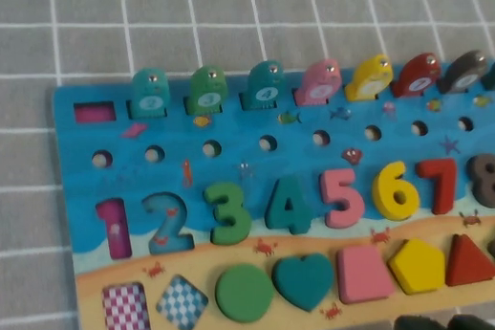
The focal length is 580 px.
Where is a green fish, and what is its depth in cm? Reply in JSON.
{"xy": [204, 89], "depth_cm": 36.4}
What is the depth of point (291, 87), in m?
0.411
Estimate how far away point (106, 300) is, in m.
0.334
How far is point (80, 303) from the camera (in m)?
0.330
